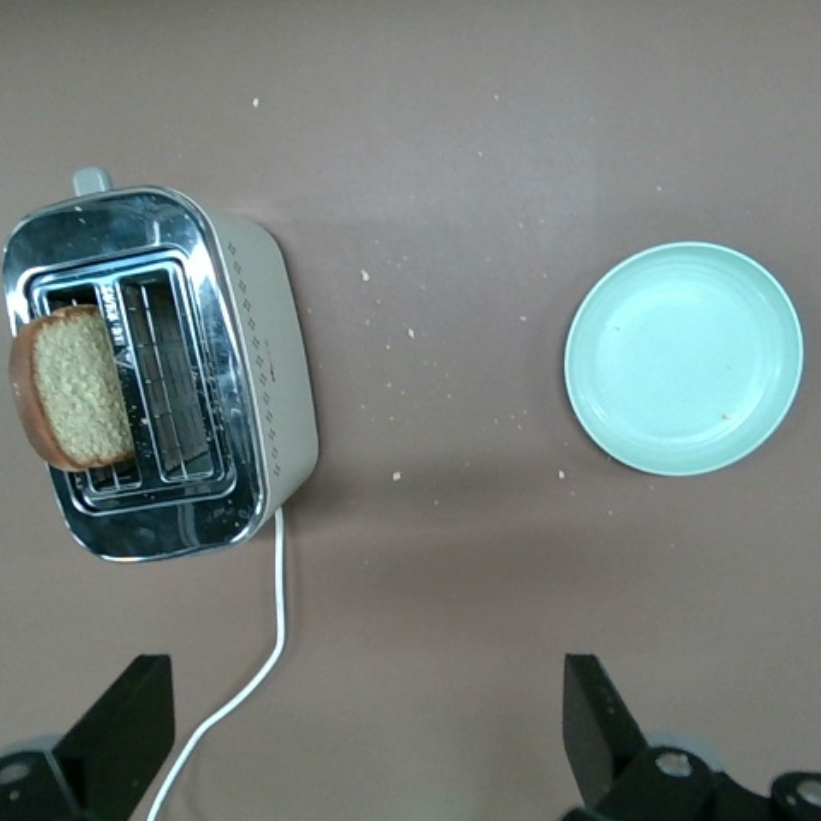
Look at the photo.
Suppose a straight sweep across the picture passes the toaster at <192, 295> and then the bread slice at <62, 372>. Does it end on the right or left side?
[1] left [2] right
1
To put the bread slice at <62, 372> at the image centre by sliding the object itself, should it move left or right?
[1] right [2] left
1
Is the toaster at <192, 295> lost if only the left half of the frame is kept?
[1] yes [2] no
2
